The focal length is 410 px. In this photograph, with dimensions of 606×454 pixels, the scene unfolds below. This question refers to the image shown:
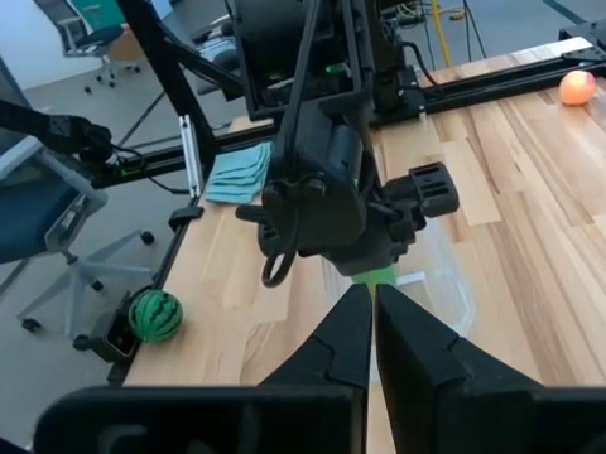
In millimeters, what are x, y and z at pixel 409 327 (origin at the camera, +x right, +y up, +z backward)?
(21, -19, -78)

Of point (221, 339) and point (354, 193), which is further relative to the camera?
point (221, 339)

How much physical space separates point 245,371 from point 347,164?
0.979ft

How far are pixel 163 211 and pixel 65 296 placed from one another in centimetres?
65.1

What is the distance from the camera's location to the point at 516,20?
2.957m

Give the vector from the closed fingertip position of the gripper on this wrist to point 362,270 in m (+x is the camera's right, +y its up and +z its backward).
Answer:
(0.028, -0.015, -0.216)

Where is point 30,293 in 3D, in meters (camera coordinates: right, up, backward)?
(-1.393, -0.341, -2.222)

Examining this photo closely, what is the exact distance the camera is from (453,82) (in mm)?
759

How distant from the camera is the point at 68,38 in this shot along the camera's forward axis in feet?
14.965

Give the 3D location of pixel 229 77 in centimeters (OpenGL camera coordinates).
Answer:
(-12.5, 25.6, -71.7)

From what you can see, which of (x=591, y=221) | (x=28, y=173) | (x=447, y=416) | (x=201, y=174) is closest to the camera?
(x=447, y=416)

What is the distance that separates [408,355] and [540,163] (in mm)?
581

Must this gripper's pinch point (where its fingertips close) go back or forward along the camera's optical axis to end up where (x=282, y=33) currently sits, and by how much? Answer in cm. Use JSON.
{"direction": "forward", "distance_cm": 13.7}

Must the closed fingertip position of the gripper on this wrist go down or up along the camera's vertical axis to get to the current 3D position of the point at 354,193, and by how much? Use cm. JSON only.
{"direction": "up", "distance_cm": 3.8}

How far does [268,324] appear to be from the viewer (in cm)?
48.5

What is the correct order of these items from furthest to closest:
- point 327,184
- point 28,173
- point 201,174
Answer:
point 28,173, point 201,174, point 327,184

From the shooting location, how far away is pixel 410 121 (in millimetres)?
726

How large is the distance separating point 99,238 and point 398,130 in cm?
212.8

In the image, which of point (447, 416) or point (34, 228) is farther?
point (34, 228)

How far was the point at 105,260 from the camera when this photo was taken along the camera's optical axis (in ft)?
7.060

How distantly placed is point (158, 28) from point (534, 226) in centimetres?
62.4

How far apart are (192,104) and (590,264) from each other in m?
0.663

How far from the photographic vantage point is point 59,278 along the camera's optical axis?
203.5cm

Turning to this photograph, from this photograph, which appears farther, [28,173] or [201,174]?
[28,173]

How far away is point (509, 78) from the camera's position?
728mm

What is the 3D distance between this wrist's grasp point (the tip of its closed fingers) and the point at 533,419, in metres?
0.072

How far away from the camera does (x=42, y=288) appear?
7.277 ft
